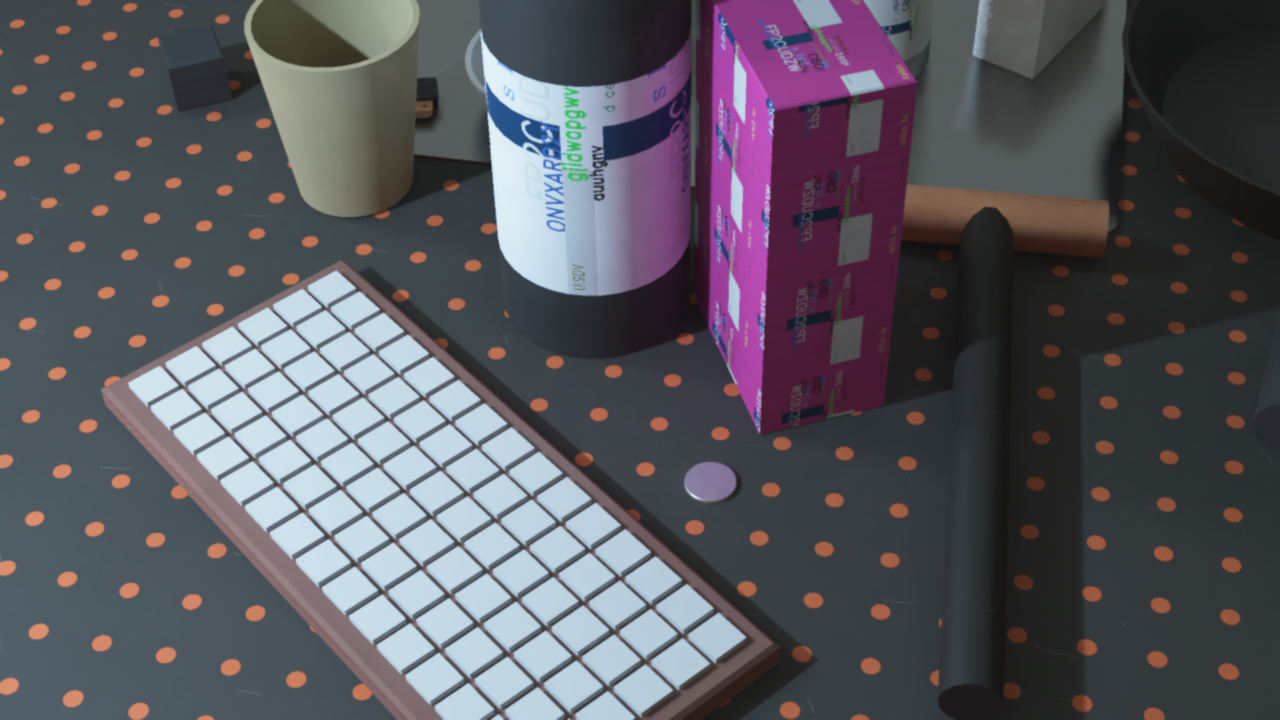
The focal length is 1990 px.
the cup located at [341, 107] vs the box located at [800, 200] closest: box
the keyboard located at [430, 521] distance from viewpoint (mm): 821
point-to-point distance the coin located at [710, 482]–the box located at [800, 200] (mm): 139
